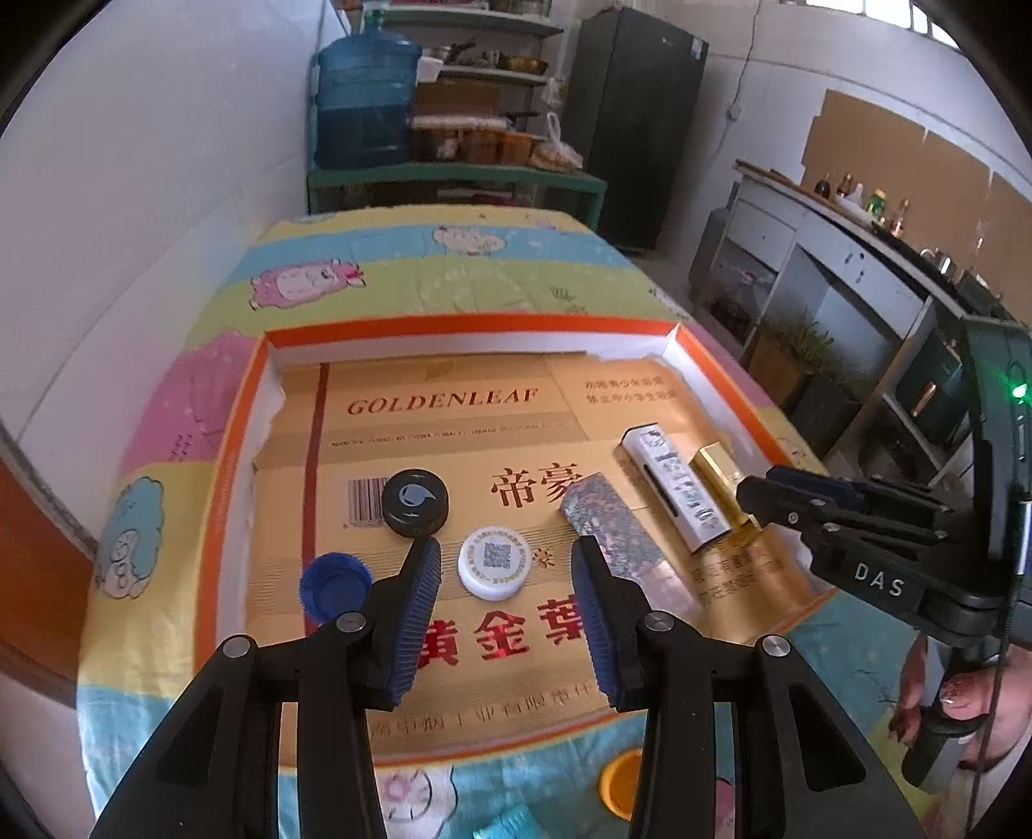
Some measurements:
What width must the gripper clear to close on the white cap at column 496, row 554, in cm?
2.9 cm
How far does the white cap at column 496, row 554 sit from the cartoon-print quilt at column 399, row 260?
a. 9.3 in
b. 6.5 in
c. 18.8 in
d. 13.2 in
d. 13.2 in
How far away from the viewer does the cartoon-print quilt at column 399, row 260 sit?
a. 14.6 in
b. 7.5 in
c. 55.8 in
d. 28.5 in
a. 14.6 in
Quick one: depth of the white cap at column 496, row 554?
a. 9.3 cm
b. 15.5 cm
b. 15.5 cm
